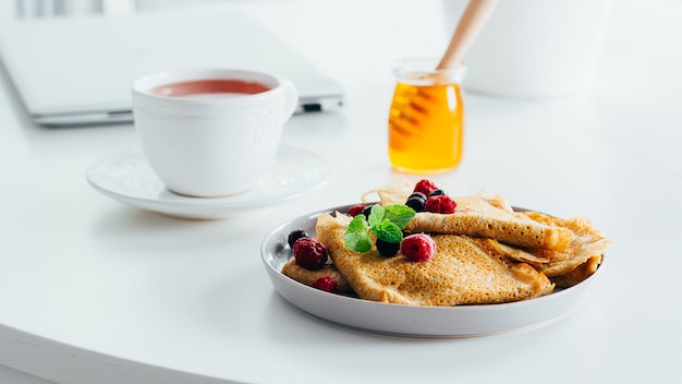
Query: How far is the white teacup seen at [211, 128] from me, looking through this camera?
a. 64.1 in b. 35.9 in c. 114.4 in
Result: b
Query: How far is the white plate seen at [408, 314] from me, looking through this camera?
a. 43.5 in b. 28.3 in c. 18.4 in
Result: b
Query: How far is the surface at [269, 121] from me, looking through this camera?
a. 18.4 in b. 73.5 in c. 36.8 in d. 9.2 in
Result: c
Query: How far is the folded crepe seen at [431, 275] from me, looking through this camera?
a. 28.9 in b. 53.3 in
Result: a
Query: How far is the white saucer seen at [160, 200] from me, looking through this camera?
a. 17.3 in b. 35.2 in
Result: b
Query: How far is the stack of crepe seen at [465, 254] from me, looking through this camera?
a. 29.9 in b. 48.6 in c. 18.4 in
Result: a
